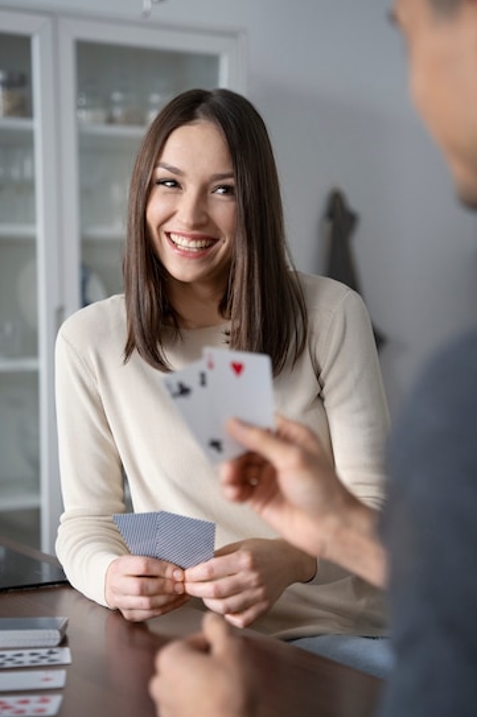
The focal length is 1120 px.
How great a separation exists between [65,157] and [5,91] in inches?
11.7

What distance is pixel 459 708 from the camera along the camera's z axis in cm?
68

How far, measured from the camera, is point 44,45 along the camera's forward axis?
3633mm

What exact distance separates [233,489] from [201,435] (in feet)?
0.23

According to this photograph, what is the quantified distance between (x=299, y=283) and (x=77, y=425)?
48cm

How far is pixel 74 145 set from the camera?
3.69 meters

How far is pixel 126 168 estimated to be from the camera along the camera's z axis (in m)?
3.93

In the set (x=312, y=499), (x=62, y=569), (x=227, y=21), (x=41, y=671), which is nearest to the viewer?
(x=312, y=499)

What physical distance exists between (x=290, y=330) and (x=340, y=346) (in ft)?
0.31

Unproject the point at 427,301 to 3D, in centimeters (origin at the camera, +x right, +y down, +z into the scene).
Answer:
(82, -25, 485)

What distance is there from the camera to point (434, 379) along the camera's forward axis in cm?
71

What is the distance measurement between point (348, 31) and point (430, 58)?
13.0ft

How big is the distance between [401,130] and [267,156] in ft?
9.44

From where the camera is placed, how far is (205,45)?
153 inches

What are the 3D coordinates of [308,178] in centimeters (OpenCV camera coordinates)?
(28, -73, 452)

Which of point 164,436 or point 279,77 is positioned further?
point 279,77

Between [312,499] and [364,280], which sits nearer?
[312,499]

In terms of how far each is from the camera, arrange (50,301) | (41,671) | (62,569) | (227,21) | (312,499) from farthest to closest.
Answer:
(227,21) > (50,301) > (62,569) > (41,671) > (312,499)

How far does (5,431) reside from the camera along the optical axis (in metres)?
3.82

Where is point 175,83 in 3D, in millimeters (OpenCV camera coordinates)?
(-226, -978, 3969)

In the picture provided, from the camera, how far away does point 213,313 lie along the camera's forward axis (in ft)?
6.78

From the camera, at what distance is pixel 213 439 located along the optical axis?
3.83 ft

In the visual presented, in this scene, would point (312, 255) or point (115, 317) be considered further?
point (312, 255)
